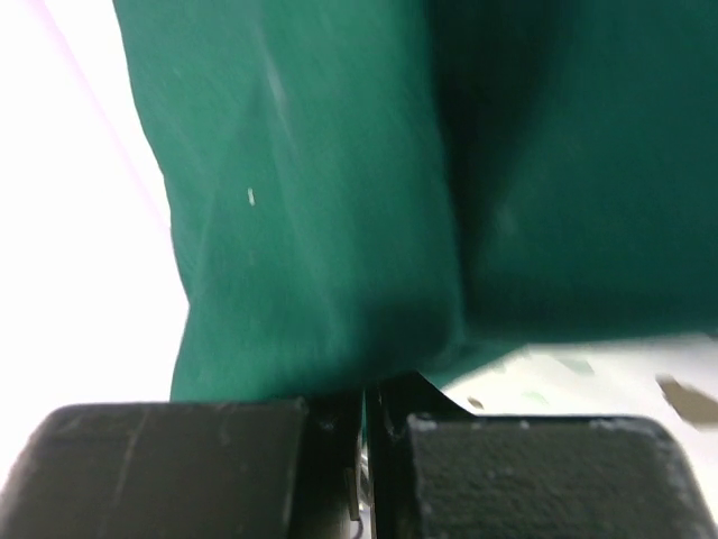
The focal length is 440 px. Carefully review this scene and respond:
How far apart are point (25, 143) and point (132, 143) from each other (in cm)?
15.5

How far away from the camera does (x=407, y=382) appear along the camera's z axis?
0.302 feet

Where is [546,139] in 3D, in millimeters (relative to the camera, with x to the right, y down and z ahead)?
(47, -36, 114)

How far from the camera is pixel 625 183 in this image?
10.7cm

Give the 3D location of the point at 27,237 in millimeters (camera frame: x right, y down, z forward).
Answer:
(-465, -53, 595)

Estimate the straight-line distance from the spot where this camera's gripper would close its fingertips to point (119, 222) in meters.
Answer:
0.63

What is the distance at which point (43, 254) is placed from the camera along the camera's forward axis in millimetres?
606

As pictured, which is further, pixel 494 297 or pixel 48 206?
pixel 48 206

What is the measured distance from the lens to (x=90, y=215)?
632mm

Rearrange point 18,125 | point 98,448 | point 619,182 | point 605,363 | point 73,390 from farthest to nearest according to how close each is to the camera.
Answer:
point 73,390 → point 18,125 → point 605,363 → point 619,182 → point 98,448

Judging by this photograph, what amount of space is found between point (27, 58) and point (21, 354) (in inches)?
15.67

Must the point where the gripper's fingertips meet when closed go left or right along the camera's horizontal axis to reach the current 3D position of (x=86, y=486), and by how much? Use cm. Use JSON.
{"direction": "left", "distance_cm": 1.8}

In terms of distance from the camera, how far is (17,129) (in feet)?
1.90

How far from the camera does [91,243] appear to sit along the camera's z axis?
63.6 centimetres

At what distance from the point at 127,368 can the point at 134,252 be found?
0.18m

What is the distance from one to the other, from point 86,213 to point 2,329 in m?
0.19

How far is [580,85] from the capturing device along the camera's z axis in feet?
0.35

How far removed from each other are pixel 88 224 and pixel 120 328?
0.529ft

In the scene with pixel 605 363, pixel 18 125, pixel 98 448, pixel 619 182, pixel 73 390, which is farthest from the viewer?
pixel 73 390

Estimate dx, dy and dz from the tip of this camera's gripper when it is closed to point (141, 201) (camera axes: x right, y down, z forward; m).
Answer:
(-0.343, -0.132, 0.519)

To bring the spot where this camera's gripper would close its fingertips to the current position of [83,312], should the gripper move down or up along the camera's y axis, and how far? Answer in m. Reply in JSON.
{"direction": "down", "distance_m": 0.035}

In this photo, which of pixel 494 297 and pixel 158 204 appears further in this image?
pixel 158 204

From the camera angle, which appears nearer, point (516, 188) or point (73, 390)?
point (516, 188)

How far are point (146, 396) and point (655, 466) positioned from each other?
2.565ft

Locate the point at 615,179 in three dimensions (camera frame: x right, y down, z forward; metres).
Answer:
(0.061, -0.024, 0.108)

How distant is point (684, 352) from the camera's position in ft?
0.41

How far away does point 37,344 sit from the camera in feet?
2.00
